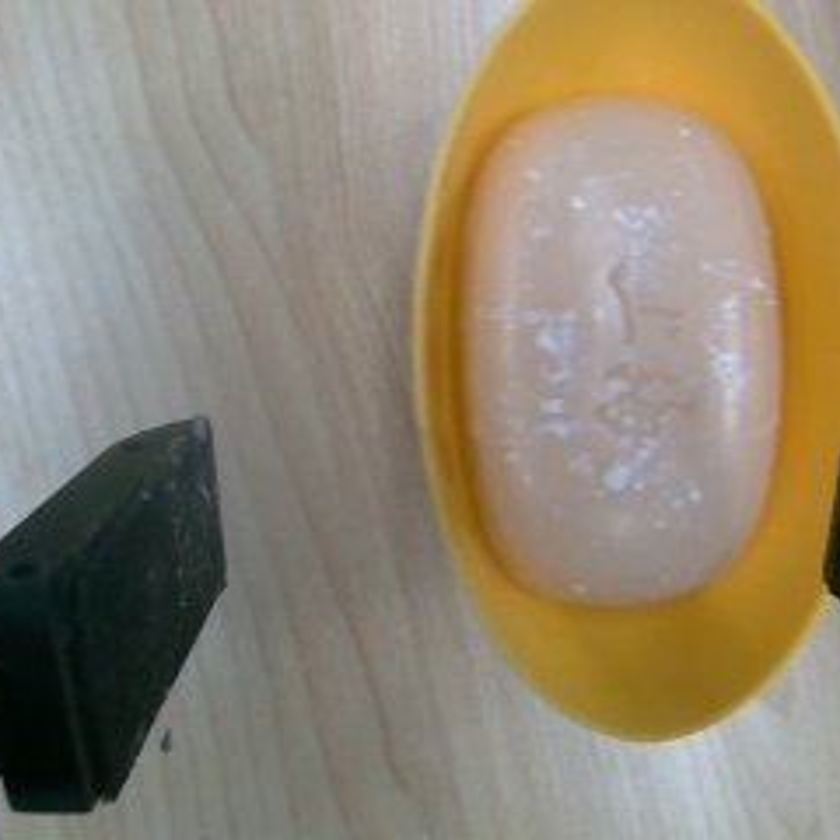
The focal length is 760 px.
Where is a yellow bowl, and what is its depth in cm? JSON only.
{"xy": [642, 670], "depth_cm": 13.5}
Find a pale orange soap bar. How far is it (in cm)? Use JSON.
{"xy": [621, 302], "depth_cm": 12.6}
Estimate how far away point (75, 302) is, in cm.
17.6
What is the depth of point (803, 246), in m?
0.132
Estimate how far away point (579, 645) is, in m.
0.137
